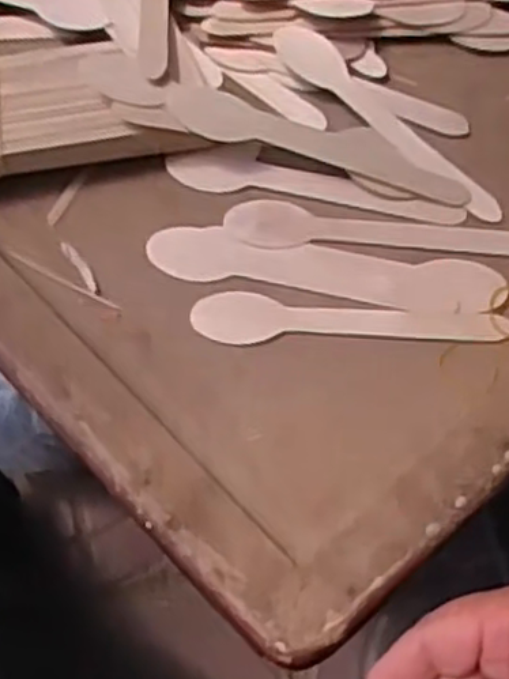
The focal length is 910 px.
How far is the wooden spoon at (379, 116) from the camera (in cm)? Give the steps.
Edges: (273, 32), (502, 212)
True size across the line of sight ~ 15.3 cm
Apparent size = sqrt((502 - 273)**2 + (212 - 32)**2) = 291 px
Depth = focal length * true size / apparent size = 910 * 15.3 / 291 = 47.8 cm
